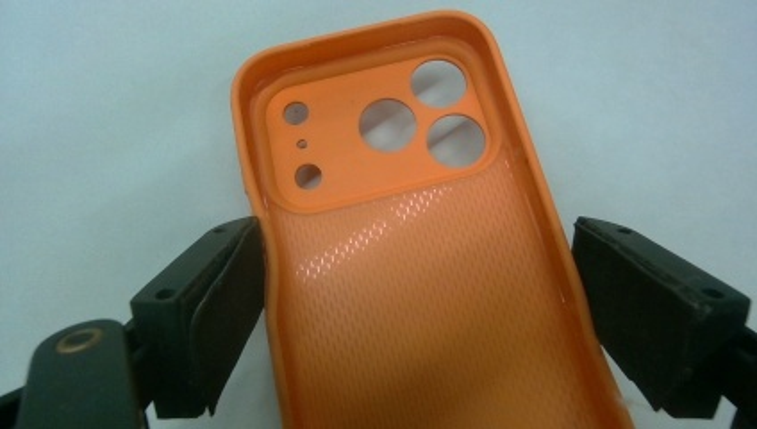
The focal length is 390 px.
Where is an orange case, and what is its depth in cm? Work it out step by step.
Pixel: (432, 333)
Endpoints: (268, 263), (555, 215)
Span in the image = sqrt((555 - 268)**2 + (263 - 215)**2) = 291 px
Actual span ~ 6.6 cm
Distance = focal length * actual span / span in the image = 390 * 6.6 / 291 = 8.8 cm
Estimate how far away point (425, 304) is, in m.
0.088
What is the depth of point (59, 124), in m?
0.122
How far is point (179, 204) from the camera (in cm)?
11.7
